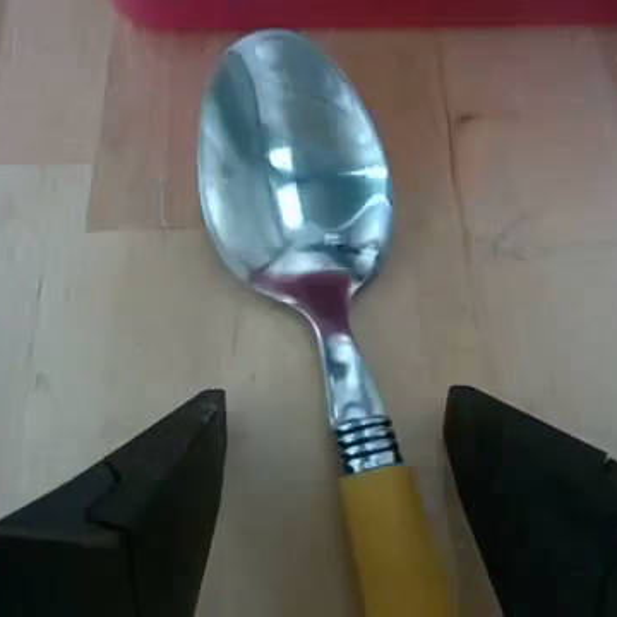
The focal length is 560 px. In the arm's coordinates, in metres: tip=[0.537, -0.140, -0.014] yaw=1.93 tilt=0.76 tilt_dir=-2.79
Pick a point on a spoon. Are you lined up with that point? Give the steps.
Spoon: pixel (297, 163)
Where the gripper would land if it went straight down: (338, 410)
Gap right in the picture ≈ -0.008 m
Gap up in the picture ≈ 0.048 m
Picture right, in the arm's axes = (cos(yaw), sin(yaw)) = (cos(1.93), sin(1.93)) = (-0.352, 0.936)
Picture up, in the arm's axes = (-sin(yaw), cos(yaw)) = (-0.936, -0.352)
Move = gap right * picture right + gap up * picture up = -0.008 * (-0.352, 0.936) + 0.048 * (-0.936, -0.352) = (-0.042, -0.024) m
New position = tip + move = (0.537, -0.140) + (-0.042, -0.024) = (0.495, -0.164) m
Distance to move = sqrt((-0.042)^2 + (-0.024)^2) = 0.048 m
Lined up (within 0.02 m)? 0.048 >= 0.02, so no
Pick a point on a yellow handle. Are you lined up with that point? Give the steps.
Yellow handle: pixel (386, 535)
Where the gripper would land if it went straight down: (338, 410)
Gap right in the picture ≈ 0.006 m
Gap up in the picture ≈ -0.023 m
Picture right, in the arm's axes = (cos(yaw), sin(yaw)) = (cos(1.93), sin(1.93)) = (-0.352, 0.936)
Picture up, in the arm's axes = (-sin(yaw), cos(yaw)) = (-0.936, -0.352)
Move = gap right * picture right + gap up * picture up = 0.006 * (-0.352, 0.936) + (-0.023) * (-0.936, -0.352) = (0.019, 0.014) m
New position = tip + move = (0.537, -0.140) + (0.019, 0.014) = (0.556, -0.126) m
Distance to move = sqrt(0.019^2 + 0.014^2) = 0.024 m
Lined up (within 0.02 m)? 0.024 >= 0.02, so no
